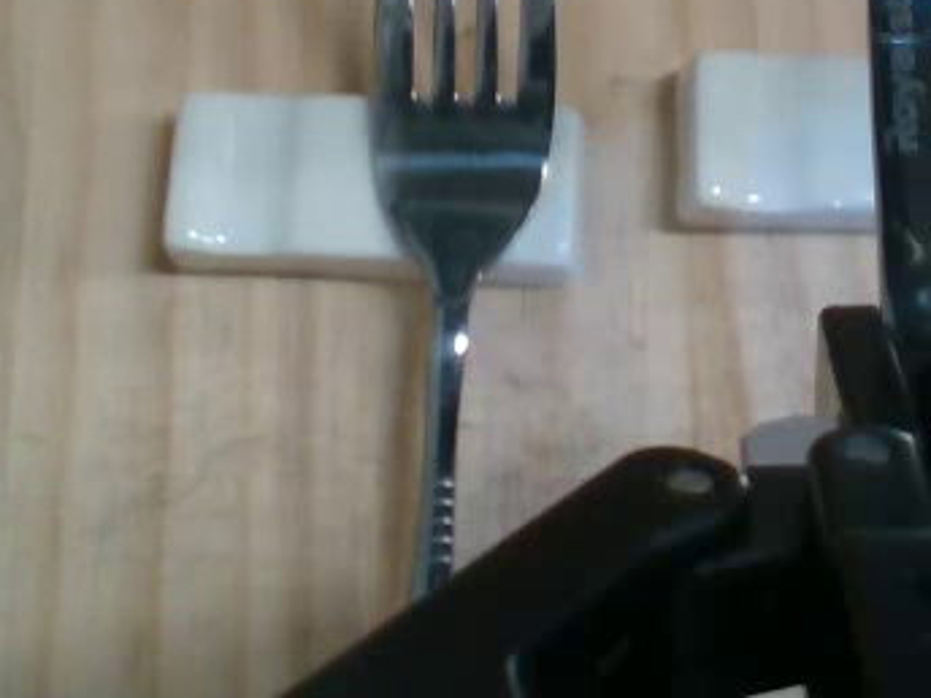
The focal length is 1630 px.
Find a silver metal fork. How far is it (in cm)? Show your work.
Location: (458, 150)
Endpoints: (381, 207), (529, 213)
Size in the image = √((529 - 381)² + (213 - 207)²) = 148 px
Real size ≈ 2.7 cm
Distance from the camera = focal length × real size / size in the image = 1630 × 2.7 / 148 = 29.7 cm
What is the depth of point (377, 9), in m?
0.296
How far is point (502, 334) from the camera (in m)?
0.307
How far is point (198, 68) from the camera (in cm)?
31.7
